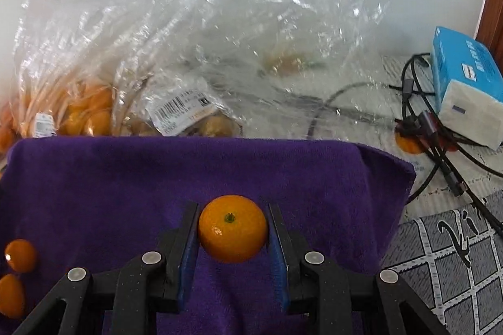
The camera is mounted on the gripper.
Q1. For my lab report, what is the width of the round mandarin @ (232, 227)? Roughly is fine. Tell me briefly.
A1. Around 3 cm across.

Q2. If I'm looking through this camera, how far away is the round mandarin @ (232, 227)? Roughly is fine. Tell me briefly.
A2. 9 cm, roughly.

